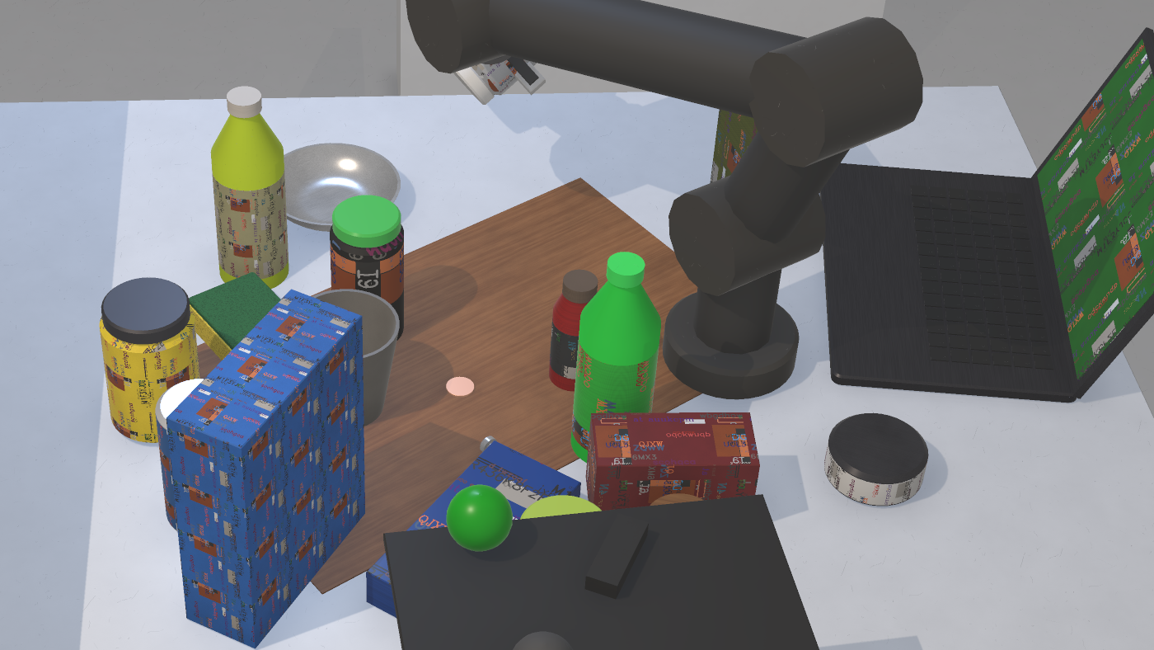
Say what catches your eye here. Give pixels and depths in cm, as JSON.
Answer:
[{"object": "box", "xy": [669, 457], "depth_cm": 164.5}, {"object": "can", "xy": [875, 459], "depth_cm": 171.5}]

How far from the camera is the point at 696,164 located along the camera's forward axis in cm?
207.6

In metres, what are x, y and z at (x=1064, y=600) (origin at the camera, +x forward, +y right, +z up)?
(1.654, 0.395, -0.223)

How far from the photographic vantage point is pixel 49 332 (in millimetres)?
1828

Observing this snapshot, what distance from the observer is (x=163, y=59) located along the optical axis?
3569mm

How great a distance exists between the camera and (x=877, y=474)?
5.582ft

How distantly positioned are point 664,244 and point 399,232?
315 millimetres

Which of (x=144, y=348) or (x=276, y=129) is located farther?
(x=276, y=129)

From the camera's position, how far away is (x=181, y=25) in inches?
143.89

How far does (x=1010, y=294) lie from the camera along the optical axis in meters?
1.93

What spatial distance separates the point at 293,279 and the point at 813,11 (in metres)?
1.72

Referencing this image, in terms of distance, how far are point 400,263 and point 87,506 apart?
0.34 meters

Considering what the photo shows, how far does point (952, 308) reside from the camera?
6.257 ft

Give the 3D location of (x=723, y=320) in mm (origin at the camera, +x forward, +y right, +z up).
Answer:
(1783, 128, 4)

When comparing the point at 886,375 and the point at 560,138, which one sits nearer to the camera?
the point at 886,375

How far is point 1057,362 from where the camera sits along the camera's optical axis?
1858mm

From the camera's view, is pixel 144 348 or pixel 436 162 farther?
pixel 436 162

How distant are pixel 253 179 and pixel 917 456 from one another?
0.62m
